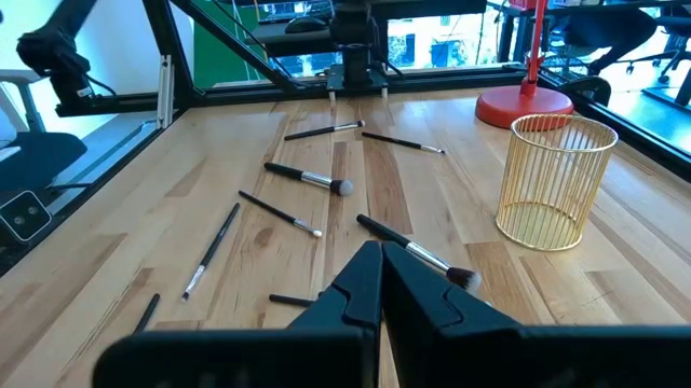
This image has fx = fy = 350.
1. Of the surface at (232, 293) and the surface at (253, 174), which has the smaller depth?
The surface at (232, 293)
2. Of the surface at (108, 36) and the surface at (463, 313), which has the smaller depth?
The surface at (463, 313)
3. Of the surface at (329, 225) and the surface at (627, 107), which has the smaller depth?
The surface at (329, 225)
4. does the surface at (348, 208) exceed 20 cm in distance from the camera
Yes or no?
Yes
